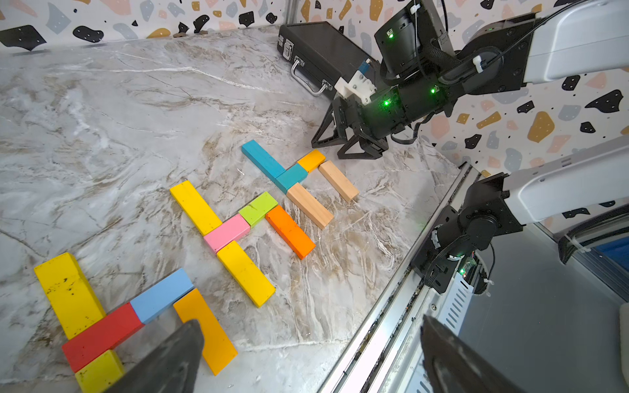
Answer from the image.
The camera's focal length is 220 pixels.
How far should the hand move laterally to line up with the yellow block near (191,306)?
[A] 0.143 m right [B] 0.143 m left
B
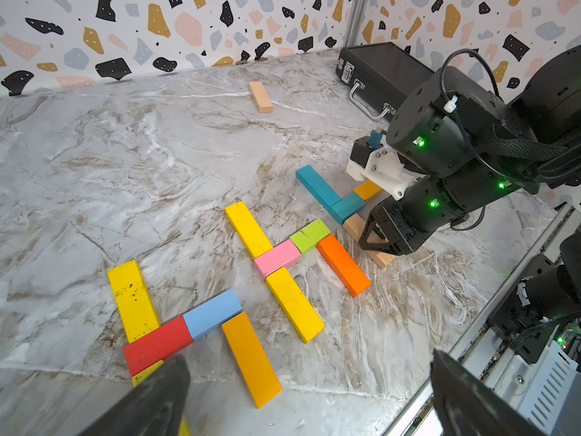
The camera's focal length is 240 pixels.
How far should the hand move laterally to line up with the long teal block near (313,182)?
0.009 m right
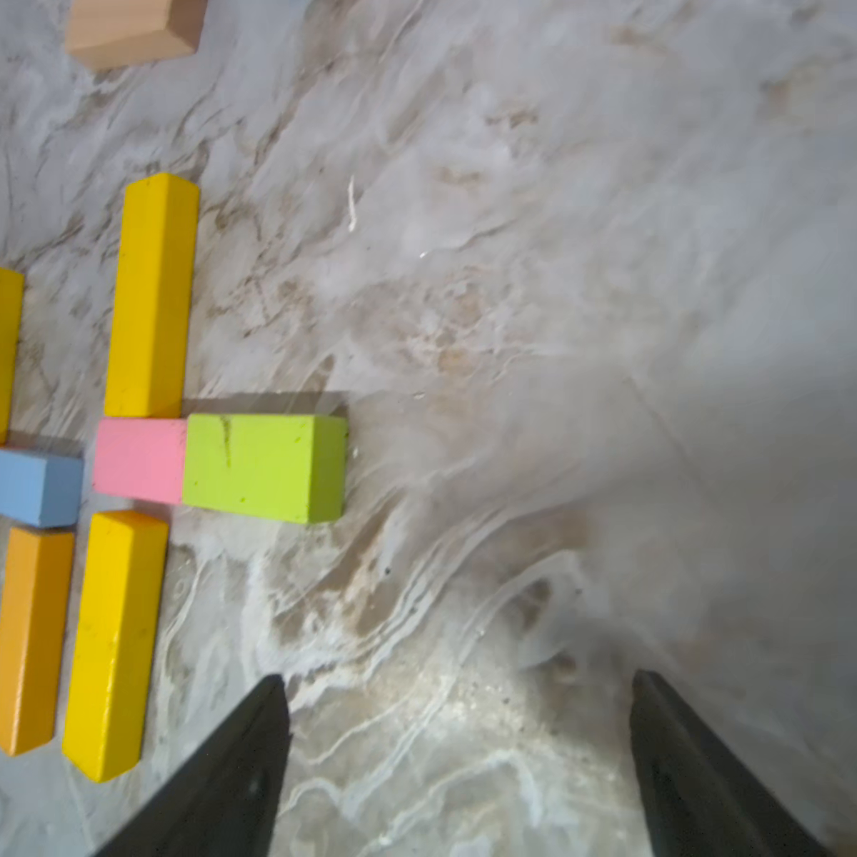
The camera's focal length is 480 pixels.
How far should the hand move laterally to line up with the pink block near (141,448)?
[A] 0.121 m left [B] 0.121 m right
A
